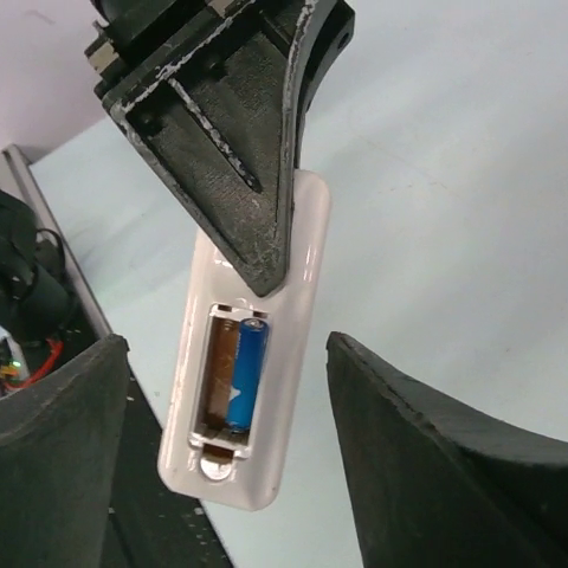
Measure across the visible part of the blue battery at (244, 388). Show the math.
Actual span ≈ 4.4 cm
Edges: (238, 432), (255, 319)
Span in pixels = √((255 - 238)² + (432 - 319)²) = 114 px
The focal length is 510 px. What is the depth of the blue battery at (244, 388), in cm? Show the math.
Depth = focal length × actual span / span in pixels = 510 × 4.4 / 114 = 19.7 cm
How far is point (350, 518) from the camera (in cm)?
32.3
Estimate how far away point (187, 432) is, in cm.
19.4
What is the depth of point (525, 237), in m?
0.389
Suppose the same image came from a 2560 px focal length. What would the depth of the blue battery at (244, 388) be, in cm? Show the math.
Depth = focal length × actual span / span in pixels = 2560 × 4.4 / 114 = 98.8 cm
